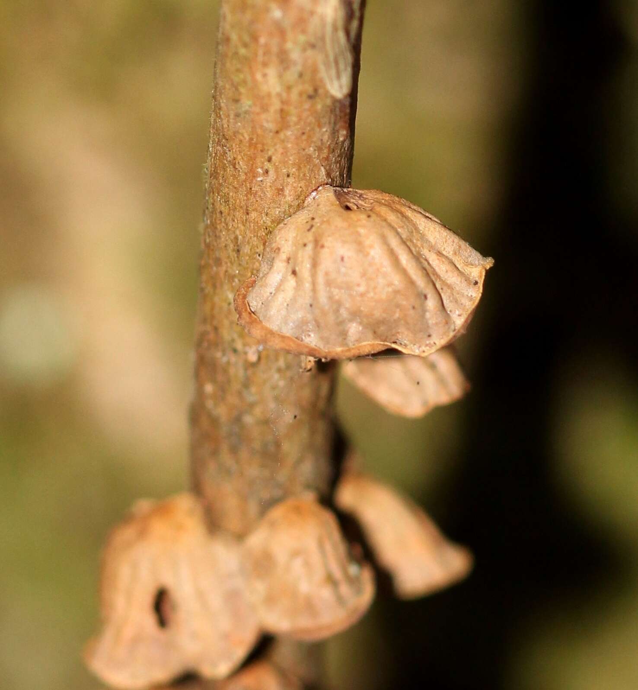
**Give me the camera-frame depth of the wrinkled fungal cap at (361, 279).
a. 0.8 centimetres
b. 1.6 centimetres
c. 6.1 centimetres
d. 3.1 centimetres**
c

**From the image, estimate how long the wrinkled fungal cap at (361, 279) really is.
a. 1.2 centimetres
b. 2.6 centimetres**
a

